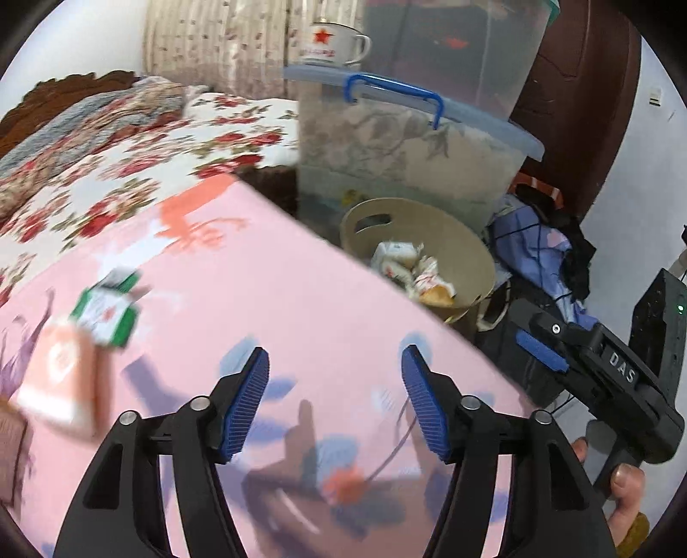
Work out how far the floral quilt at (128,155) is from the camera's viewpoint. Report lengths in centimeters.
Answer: Roughly 63.2cm.
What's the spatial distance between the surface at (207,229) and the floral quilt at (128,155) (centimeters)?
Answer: Roughly 80.0cm.
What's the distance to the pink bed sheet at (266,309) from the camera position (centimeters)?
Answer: Roughly 21.1cm.
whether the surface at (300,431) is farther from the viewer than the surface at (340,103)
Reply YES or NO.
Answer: NO.
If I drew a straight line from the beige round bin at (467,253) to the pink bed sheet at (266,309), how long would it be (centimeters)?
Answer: Roughly 31.3cm.
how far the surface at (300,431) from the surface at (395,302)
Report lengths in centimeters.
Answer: Roughly 13.3cm.
